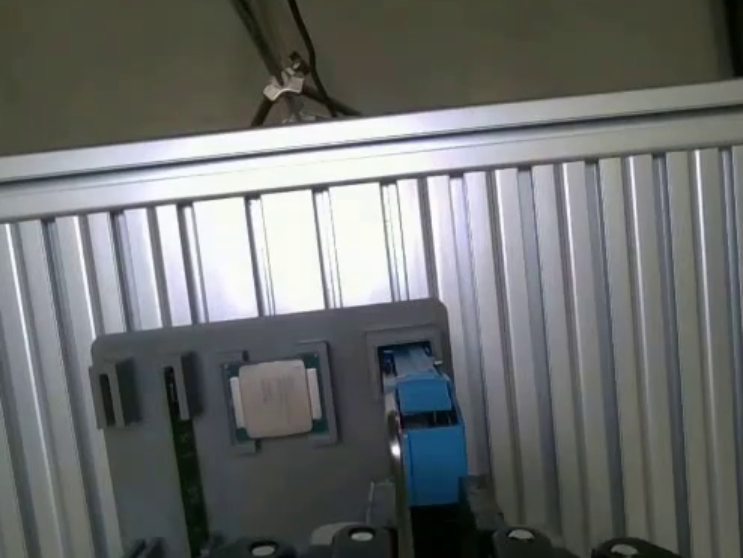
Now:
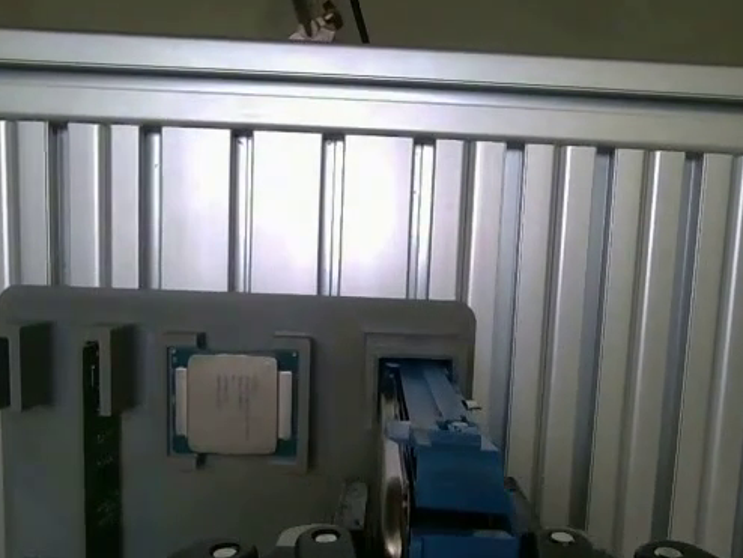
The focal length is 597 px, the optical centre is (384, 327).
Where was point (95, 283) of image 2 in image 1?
[159, 324]
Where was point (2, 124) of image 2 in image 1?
[75, 218]
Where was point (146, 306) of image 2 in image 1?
[200, 336]
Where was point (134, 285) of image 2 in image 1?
[188, 321]
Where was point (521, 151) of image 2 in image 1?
[461, 178]
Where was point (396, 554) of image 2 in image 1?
[397, 455]
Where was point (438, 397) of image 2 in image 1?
[418, 365]
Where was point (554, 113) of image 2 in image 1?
[481, 147]
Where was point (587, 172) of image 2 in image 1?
[513, 189]
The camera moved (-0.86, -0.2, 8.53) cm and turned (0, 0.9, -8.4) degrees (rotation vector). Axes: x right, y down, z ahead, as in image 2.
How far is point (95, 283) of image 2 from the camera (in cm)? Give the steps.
Same point in image 1: (159, 324)
Lens distortion: small
With the camera's turn undone = (159, 324) rotated by (0, -0.9, 8.4) degrees = (151, 290)
Parallax in x = 151 - 95 = 56 px
Pixels from centre = 151 - 384 = -233 px
Depth = (focal length × move right - pixels from centre × move ahead) / parallax = (597 × (-0.86) - (-233) × 8.53) / 56 = (-513.42 - (-1987.49)) / 56 = 1474.07 / 56 = 26.3 cm
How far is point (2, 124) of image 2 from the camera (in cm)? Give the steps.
Same point in image 1: (75, 218)
Lens distortion: small
With the camera's turn undone = (75, 218) rotated by (0, -0.9, 8.4) degrees = (83, 172)
Parallax in x = 83 - 2 = 81 px
Pixels from centre = 83 - 384 = -301 px
Depth = (focal length × move right - pixels from centre × move ahead) / parallax = (597 × (-0.86) - (-301) × 8.53) / 81 = (-513.42 - (-2567.53)) / 81 = 2054.11 / 81 = 25.4 cm
